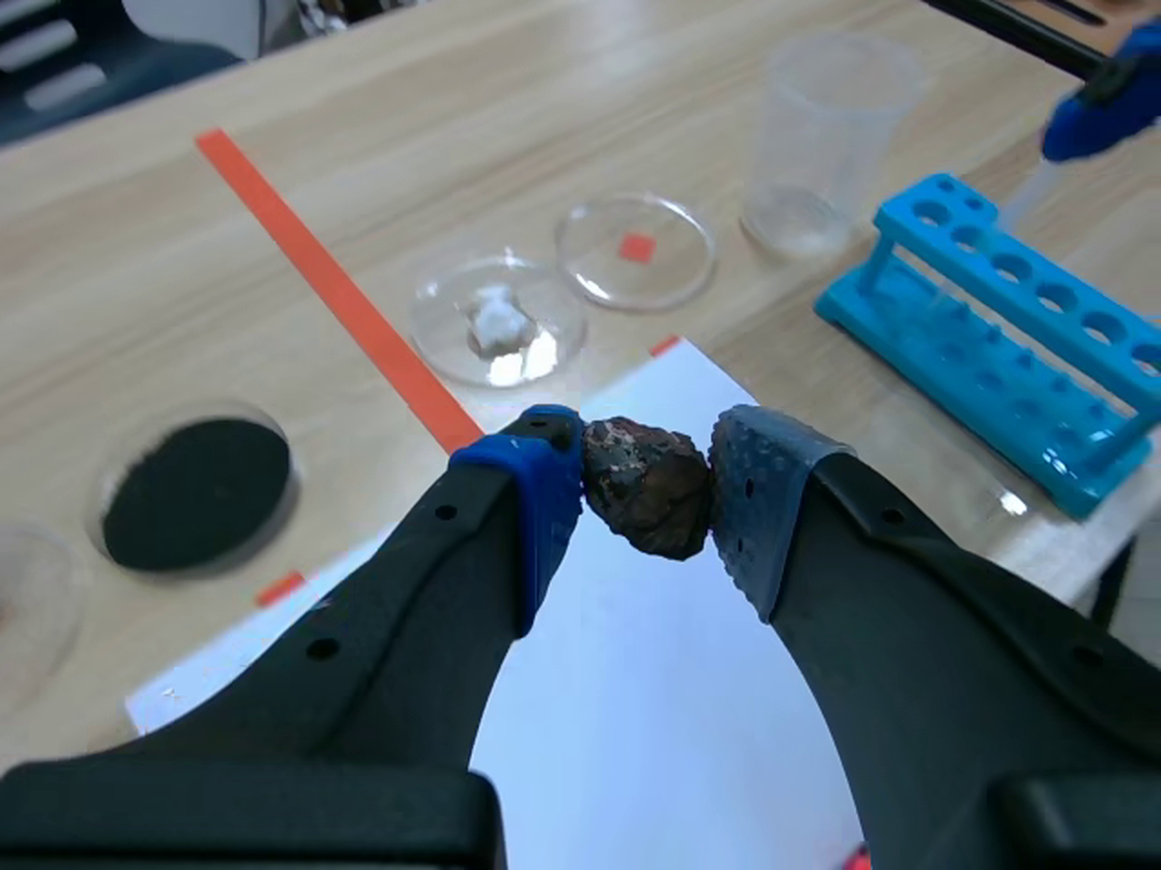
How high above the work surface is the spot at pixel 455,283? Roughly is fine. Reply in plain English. Its height is 0 inches.
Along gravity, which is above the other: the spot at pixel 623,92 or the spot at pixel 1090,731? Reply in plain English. It's the spot at pixel 1090,731.
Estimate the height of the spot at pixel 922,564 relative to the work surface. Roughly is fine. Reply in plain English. It's 8 inches up.
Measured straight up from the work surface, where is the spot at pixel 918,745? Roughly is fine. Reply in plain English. Its height is 8 inches.
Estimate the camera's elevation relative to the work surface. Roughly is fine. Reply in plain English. The camera is at 11 inches.
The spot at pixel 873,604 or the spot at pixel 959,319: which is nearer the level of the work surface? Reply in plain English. It's the spot at pixel 959,319.
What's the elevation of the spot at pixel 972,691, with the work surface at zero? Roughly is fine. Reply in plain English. Its height is 8 inches.
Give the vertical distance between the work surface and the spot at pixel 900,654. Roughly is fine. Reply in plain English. Its height is 8 inches.
